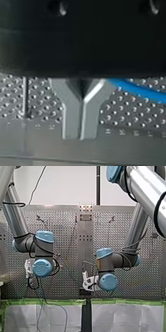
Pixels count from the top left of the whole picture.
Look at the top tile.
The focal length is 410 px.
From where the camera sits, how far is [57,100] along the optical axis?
2.025ft

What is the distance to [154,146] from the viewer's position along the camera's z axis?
0.580 meters

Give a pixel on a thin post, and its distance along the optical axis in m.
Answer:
(25, 95), 0.563 m

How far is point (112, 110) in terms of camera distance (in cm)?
61.6

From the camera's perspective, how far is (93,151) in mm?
558

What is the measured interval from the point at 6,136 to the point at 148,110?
21.7cm

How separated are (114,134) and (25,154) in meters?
0.131

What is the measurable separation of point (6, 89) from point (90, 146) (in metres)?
0.158

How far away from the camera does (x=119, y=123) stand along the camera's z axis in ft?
1.970

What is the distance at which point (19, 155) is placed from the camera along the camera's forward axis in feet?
1.764

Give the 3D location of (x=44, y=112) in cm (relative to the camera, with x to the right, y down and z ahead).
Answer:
(-5.6, 4.2, 59.6)

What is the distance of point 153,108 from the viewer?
24.78 inches

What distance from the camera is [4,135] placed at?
55.8 centimetres

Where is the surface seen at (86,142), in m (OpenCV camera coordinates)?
(0.005, 0.082, 0.569)
